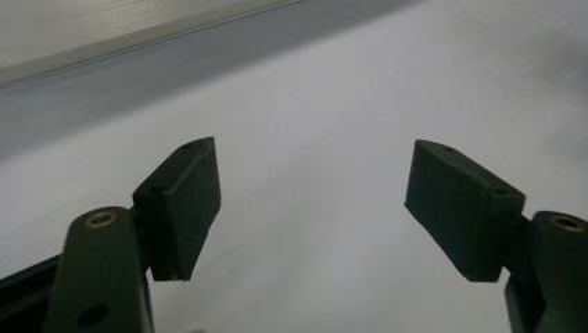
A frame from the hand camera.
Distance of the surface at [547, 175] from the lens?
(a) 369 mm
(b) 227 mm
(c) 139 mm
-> b
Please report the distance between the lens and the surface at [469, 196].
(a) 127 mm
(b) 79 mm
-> b
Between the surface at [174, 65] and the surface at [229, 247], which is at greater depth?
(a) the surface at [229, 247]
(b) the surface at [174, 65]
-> b
